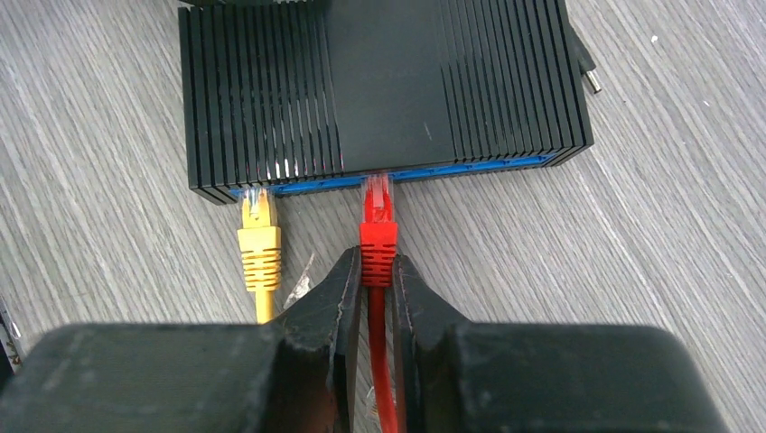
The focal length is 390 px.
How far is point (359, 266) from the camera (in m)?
0.13
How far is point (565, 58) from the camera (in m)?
0.14
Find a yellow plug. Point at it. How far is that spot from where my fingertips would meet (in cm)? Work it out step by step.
Where the fingertips would meet: pixel (377, 262), depth ≈ 14.9 cm
Yellow plug: pixel (259, 234), depth ≈ 13.2 cm
Ahead = object depth − fingertip depth = 13.2 − 14.9 = -1.7 cm
Right of the fingertips ≈ -3.9 cm
Down from the fingertips ≈ -1.1 cm
Straight-line distance = √(ahead² + right² + down²) = √((-1.7)² + (-3.9)² + (-1.1)²) = 4.4 cm
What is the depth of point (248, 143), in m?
0.13
